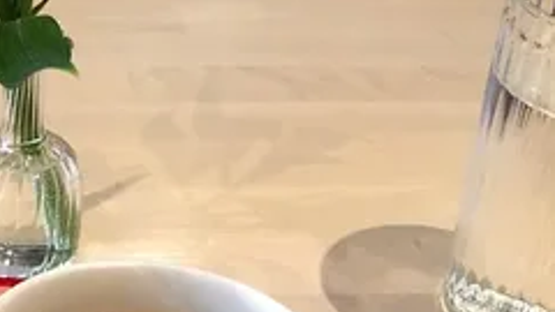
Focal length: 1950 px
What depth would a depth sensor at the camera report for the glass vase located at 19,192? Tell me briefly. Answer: Somewhere near 67.0 centimeters.
